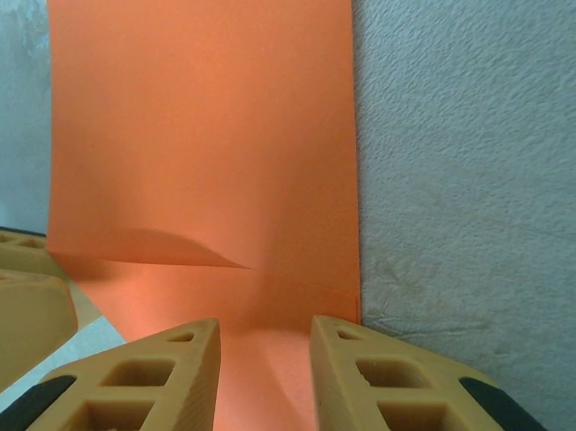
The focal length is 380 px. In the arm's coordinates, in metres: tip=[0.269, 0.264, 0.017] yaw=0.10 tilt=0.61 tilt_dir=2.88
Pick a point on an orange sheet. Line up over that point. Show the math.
Orange sheet: pixel (204, 175)
Going straight down, the gripper lands at: (276, 326)
Offset right in the picture ~ -0.022 m
Offset up in the picture ~ 0.037 m
Picture right, in the arm's axes = (cos(yaw), sin(yaw)) = (cos(0.10), sin(0.10)) = (0.995, 0.100)
Picture up, in the arm's axes = (-sin(yaw), cos(yaw)) = (-0.100, 0.995)
Move = offset right * picture right + offset up * picture up = -0.022 * (0.995, 0.100) + 0.037 * (-0.100, 0.995) = (-0.026, 0.035) m
Goal = tip + move = (0.269, 0.264) + (-0.026, 0.035) = (0.243, 0.299) m
Distance to move = sqrt((-0.026)**2 + 0.035**2) = 0.044 m
Lined up to begin with (within 0.02 m)? 0.044 >= 0.02, so no
